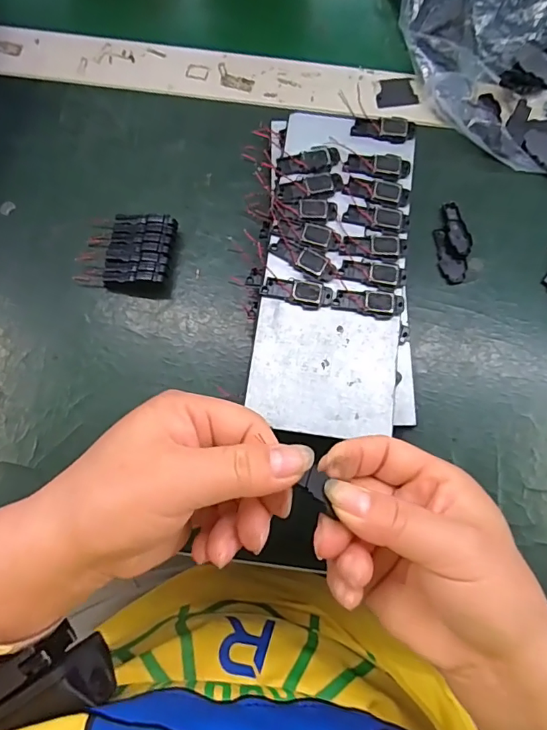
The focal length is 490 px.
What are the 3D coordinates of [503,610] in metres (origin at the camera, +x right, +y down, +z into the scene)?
(0.091, 0.097, 0.193)

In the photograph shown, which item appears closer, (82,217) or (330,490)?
(330,490)

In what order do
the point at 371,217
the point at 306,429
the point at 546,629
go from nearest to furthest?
the point at 546,629 < the point at 306,429 < the point at 371,217

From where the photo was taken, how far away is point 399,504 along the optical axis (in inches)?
8.01

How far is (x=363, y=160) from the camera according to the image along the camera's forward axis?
29.5 centimetres

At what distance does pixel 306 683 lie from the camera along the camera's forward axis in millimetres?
279

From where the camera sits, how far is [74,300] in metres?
0.30

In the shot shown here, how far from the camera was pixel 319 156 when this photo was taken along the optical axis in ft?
0.97

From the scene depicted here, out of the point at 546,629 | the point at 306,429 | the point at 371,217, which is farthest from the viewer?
the point at 371,217

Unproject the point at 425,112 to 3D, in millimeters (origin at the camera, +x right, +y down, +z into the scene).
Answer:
(106, -176, 340)

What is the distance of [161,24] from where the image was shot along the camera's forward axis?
43.5cm

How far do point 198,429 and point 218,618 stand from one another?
0.555ft

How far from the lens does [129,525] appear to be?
184 millimetres

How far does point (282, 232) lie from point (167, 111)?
13.5 centimetres

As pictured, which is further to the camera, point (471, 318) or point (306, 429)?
point (471, 318)

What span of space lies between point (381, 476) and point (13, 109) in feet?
1.12

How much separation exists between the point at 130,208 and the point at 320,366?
164mm

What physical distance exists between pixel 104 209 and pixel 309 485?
0.731ft

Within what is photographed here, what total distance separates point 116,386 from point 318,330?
12.1cm

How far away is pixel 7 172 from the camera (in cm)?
32.1

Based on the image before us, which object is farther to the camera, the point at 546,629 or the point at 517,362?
the point at 517,362

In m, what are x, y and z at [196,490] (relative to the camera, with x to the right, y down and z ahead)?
(-0.029, 0.048, 0.185)

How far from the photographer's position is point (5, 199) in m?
0.32
